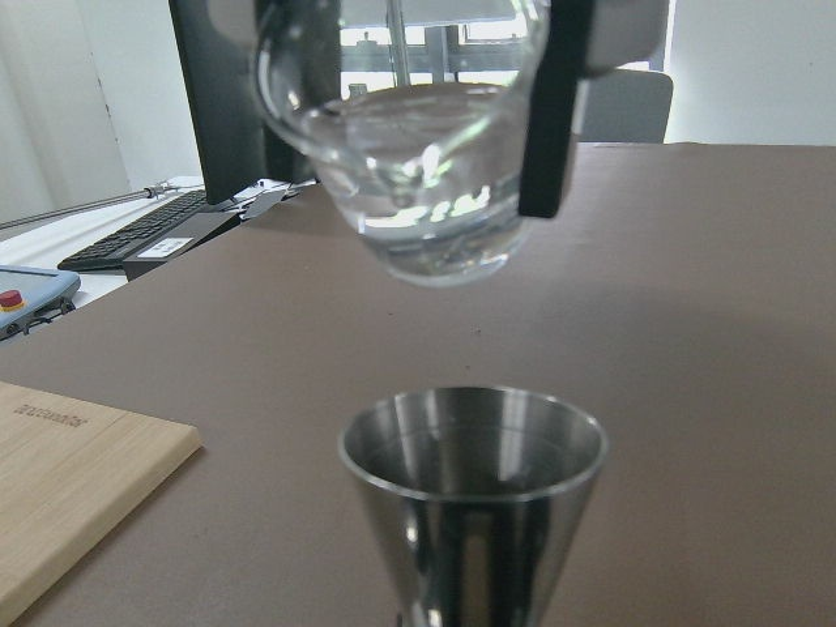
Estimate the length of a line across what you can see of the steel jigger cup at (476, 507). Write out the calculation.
True span ≈ 3.7 cm
Endpoints: (365, 507), (583, 507)
Span in pixels = 583 − 365 = 218 px
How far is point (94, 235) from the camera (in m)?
1.205
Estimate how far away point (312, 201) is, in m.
0.976
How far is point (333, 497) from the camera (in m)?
0.379
